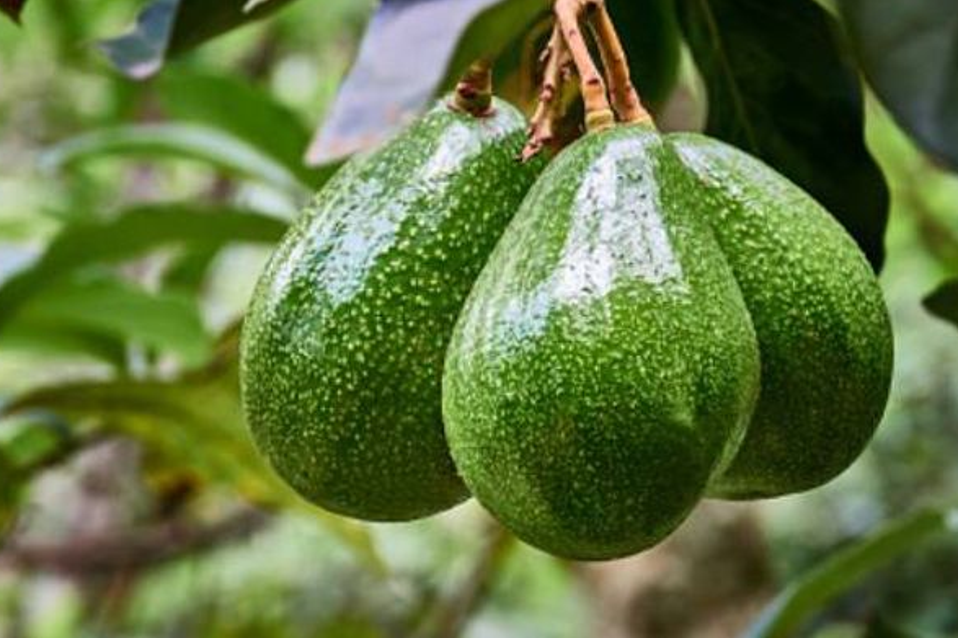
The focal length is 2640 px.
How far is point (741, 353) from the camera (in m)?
0.68
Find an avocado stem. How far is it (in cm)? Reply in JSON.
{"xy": [581, 53], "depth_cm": 73.1}
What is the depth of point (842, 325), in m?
0.71
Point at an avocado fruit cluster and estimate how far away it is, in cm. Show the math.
Location: (563, 336)
Opposite edges: (245, 336), (887, 332)
Size in pixels = √((887 - 245)² + (336 - 332)²) = 642 px
Physical size ≈ 17.3 cm
Distance = focal length · physical size / size in pixels = 2640 · 17.3 / 642 = 71.1 cm
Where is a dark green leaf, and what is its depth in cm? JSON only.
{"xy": [777, 77], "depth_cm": 85.1}
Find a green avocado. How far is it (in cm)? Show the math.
Location: (601, 354)
Opposite edges: (572, 557), (637, 126)
Size in pixels = √((637 - 572)² + (557 - 126)²) = 436 px
Physical size ≈ 11.2 cm
Distance = focal length · physical size / size in pixels = 2640 · 11.2 / 436 = 67.8 cm
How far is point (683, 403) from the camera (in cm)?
66.7
